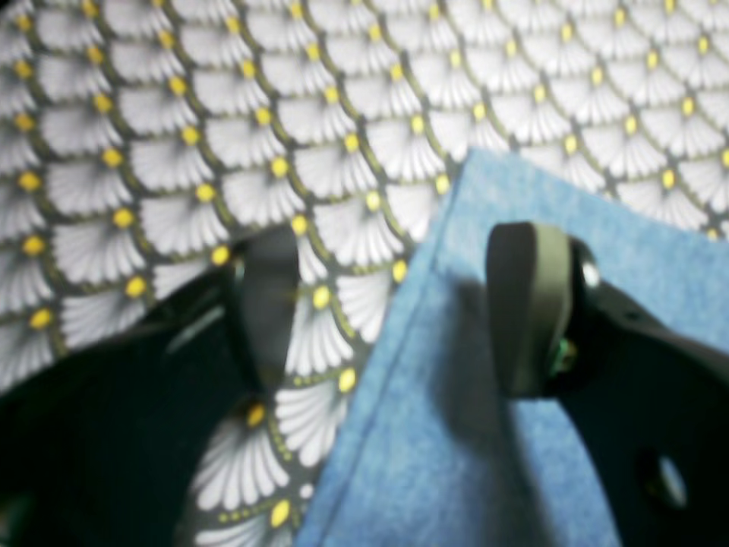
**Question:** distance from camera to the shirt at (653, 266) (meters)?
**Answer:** 0.136 meters

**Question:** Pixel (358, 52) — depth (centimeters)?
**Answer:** 17.8 centimeters

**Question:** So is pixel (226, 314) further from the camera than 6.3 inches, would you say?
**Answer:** no

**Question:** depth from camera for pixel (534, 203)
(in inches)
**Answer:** 5.8 inches

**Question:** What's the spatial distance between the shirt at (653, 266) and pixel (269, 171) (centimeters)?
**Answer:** 14.1 centimeters

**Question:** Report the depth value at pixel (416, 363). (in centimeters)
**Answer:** 12.7 centimeters

